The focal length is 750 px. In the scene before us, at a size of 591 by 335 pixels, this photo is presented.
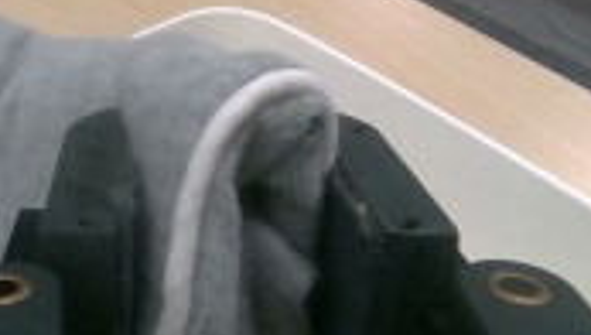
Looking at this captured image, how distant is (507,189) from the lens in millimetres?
331

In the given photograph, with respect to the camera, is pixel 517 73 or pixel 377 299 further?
pixel 517 73

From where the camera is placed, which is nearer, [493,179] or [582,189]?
[493,179]

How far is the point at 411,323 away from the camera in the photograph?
0.082 meters

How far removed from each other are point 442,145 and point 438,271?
0.877ft

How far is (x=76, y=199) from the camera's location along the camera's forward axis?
0.252 feet

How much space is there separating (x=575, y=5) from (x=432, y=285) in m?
1.968

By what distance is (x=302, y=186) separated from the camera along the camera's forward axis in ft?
0.305

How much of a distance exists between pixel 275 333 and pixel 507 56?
48.9 cm

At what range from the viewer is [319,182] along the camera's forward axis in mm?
93

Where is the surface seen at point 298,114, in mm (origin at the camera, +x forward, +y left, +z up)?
(93, 0, 7)

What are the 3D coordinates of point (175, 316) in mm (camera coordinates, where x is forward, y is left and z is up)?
(82, 13, -16)

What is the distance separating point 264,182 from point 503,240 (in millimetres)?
265

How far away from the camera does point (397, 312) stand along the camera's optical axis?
0.266 ft

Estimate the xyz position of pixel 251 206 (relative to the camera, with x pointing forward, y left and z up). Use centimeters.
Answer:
(9.3, 0.6, -0.5)

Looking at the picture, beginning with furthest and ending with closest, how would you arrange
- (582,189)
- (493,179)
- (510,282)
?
(582,189) > (493,179) > (510,282)

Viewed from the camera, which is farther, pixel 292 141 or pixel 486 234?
pixel 486 234

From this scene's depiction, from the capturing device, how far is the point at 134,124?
0.318ft

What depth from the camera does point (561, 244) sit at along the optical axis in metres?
0.324

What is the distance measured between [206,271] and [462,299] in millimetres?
27

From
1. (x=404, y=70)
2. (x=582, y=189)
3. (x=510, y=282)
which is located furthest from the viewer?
(x=404, y=70)

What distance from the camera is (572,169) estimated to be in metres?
0.473
